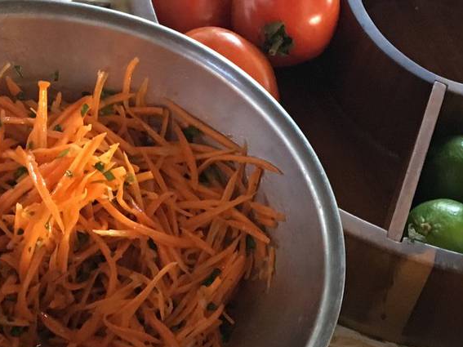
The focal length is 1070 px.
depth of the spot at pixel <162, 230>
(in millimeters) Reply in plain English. About 547mm.
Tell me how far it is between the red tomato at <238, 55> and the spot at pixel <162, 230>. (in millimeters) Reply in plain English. Roughly 127mm.
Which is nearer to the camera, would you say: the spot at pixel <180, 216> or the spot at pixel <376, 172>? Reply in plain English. Going with the spot at pixel <180, 216>.
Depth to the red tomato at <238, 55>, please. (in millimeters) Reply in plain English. Roughly 611mm from the viewpoint.
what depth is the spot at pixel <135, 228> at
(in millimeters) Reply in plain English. It's roughly 538mm from the lens.
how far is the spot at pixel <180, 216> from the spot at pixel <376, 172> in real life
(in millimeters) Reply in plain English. Approximately 160mm.
